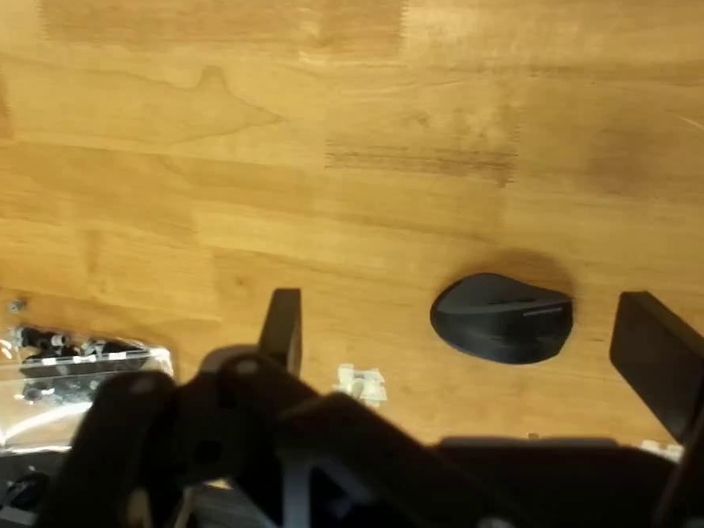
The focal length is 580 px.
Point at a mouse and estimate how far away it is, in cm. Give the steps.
Location: (503, 319)
Edges: (434, 300), (567, 339)
Size in pixels = √((567 − 434)² + (339 − 300)²) = 139 px
Actual size ≈ 10.2 cm
Depth = focal length × actual size / size in pixels = 580 × 10.2 / 139 = 42.6 cm
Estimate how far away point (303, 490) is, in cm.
9.8
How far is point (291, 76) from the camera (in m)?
0.42
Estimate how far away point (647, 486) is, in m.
0.09
